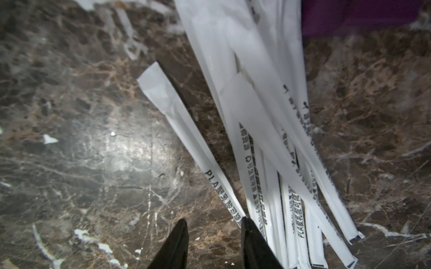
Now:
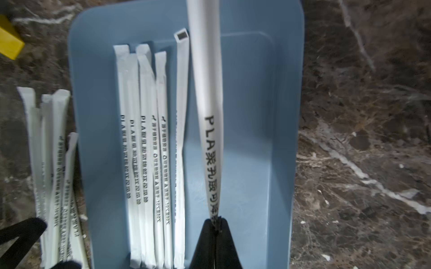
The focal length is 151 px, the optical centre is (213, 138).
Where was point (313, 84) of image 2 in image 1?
out of view
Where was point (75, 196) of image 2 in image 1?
out of view
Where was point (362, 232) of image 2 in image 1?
[16, 68]
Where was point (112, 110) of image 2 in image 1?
out of view
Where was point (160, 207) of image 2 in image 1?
out of view
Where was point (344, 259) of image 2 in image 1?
[23, 126]
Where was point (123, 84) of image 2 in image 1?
out of view
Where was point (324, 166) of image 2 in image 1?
out of view
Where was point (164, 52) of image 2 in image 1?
out of view
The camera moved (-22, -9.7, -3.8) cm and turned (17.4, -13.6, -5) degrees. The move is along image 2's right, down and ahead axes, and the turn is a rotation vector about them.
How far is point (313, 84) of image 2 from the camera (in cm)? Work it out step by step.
In image 1: out of view, so can't triangulate
Depth ≈ 13.7 cm
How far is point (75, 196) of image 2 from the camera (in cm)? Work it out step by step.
In image 1: out of view, so can't triangulate
Depth ≈ 20.0 cm
